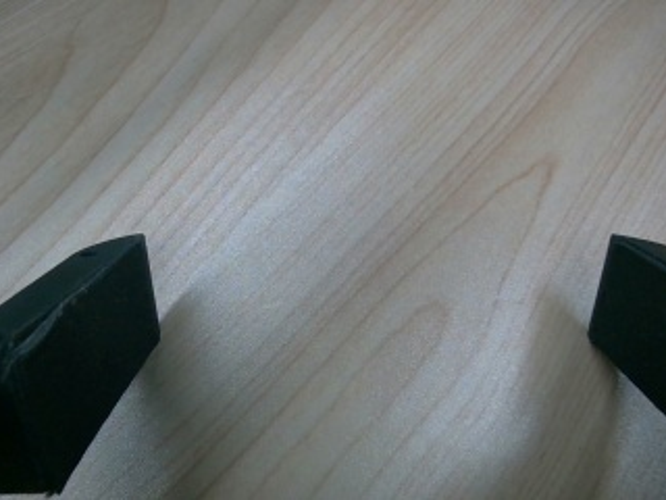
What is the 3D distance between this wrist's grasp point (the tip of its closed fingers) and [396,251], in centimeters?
2.5

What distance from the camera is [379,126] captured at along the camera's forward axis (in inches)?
6.05

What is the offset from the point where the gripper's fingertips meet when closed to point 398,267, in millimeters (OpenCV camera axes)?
(9, -2, 20)

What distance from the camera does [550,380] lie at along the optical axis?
12.0 centimetres

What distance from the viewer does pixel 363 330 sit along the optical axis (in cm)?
12.7

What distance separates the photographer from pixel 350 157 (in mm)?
148

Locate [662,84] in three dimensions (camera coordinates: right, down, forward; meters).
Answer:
(0.118, -0.059, 0.160)

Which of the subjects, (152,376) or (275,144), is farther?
(275,144)

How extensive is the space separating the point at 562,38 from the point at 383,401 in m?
0.149

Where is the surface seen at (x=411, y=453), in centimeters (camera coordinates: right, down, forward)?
(2.0, 5.2, 11.4)

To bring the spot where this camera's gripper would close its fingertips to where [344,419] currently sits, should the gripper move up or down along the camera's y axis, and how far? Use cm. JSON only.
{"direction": "down", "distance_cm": 3.7}

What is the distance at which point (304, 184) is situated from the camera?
0.474 ft

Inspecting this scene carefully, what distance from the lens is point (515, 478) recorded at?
112 mm

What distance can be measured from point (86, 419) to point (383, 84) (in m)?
0.136

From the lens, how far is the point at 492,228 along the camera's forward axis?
13.8 cm

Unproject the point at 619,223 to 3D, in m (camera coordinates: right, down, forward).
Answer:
(0.089, -0.008, 0.138)

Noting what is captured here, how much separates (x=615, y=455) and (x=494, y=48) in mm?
138

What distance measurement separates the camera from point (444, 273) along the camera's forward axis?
0.133 m

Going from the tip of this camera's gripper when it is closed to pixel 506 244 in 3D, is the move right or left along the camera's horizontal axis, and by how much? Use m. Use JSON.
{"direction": "right", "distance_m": 0.042}

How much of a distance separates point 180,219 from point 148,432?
0.066 m

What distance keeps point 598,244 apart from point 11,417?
0.147m

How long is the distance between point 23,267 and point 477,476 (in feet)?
0.466

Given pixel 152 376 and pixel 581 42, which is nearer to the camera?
pixel 152 376

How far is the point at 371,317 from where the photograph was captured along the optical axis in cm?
12.8
